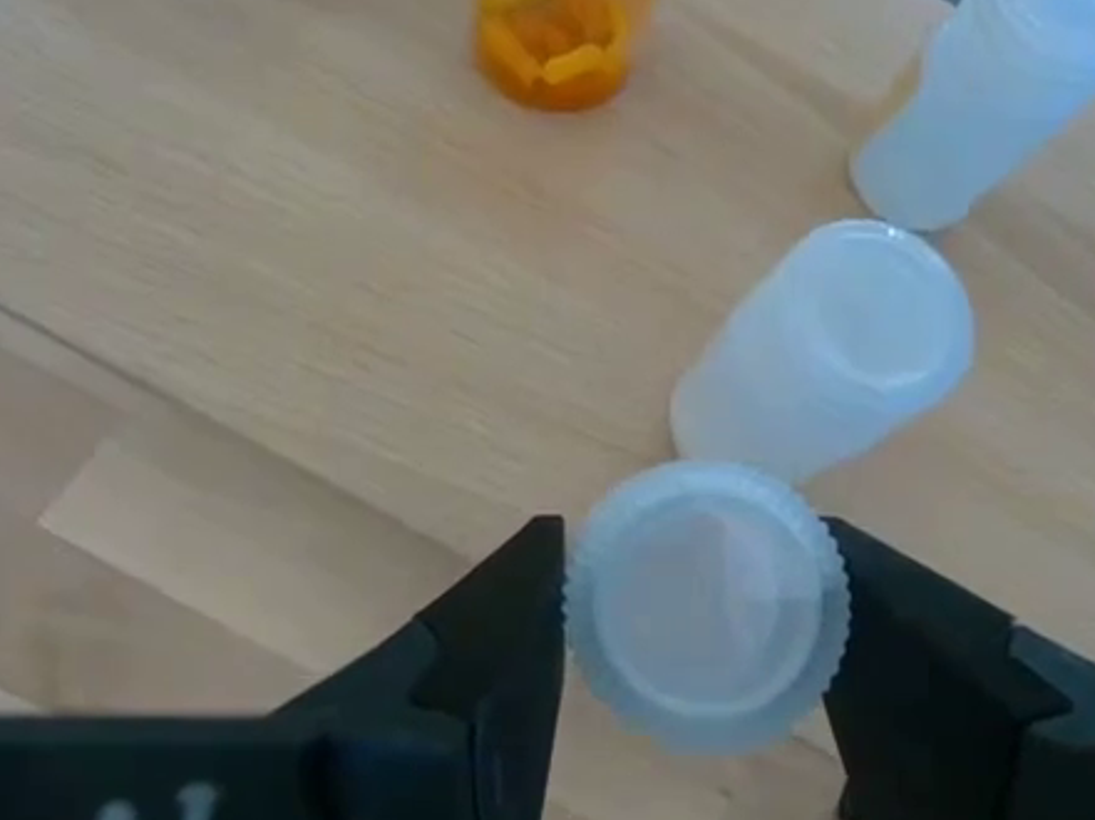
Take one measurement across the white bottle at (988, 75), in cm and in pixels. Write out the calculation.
Physical span ≈ 3.2 cm
Opposite edges: (940, 27), (1049, 136)
Span in the image = √((1049 - 940)² + (136 - 27)²) = 154 px
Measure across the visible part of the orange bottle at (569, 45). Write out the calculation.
Physical span ≈ 3.5 cm
Opposite edges: (477, 45), (631, 45)
Span in the image = 631 - 477 = 154 px
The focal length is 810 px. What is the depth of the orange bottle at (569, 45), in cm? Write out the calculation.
Distance from the camera = focal length · physical span / span in the image = 810 · 3.5 / 154 = 18.4 cm
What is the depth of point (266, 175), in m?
0.17
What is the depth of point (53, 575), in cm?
27.3
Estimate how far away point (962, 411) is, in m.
0.18
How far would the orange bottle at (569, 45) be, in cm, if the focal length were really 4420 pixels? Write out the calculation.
Distance from the camera = focal length · physical span / span in the image = 4420 · 3.5 / 154 = 100.5 cm
